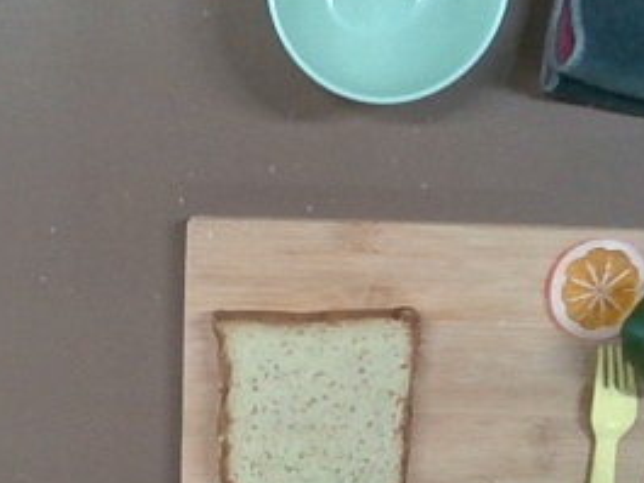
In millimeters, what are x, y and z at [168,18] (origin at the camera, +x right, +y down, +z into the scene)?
(-85, -123, 523)

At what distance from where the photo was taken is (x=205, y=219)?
0.528 m

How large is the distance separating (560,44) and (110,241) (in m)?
0.265

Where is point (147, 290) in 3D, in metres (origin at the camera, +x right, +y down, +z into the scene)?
(-0.102, 0.028, 0.541)

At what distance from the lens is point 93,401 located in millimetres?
546

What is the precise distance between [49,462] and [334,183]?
238 millimetres

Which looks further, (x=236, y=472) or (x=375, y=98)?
(x=236, y=472)

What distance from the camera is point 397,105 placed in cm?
54.3

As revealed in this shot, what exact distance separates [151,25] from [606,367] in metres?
0.321

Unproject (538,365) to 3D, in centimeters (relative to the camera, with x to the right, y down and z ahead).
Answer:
(12.3, 7.2, 55.6)

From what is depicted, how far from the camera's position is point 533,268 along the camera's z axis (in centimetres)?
54.8

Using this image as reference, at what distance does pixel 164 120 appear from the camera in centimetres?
53.0

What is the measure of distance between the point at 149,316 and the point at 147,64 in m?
0.144

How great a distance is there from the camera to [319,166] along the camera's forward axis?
1.779 ft

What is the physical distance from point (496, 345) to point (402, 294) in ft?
0.206

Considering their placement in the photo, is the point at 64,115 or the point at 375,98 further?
the point at 64,115

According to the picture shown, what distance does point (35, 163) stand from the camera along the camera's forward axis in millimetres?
525

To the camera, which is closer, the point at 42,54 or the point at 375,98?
the point at 375,98

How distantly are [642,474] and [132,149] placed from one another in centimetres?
35.4

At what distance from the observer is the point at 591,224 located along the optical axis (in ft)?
1.842

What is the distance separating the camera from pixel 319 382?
530 mm
